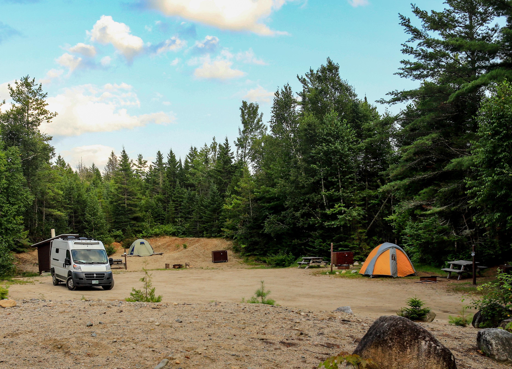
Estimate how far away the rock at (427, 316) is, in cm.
810.9
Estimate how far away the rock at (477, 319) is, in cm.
742.2
